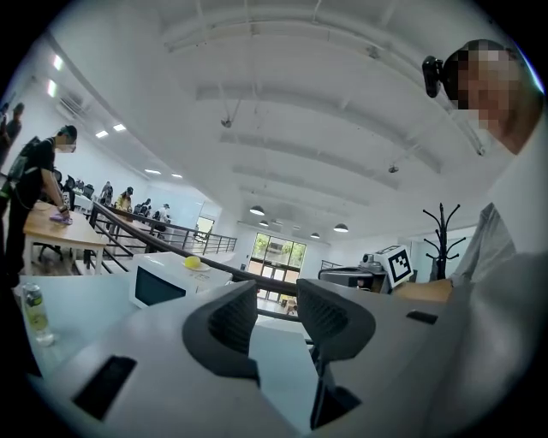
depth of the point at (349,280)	21 cm
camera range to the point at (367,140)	218 cm
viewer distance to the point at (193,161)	257 cm
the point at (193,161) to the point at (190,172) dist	27 cm
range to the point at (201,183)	319 cm
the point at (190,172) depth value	261 cm
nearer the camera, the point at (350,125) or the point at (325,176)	The point at (350,125)
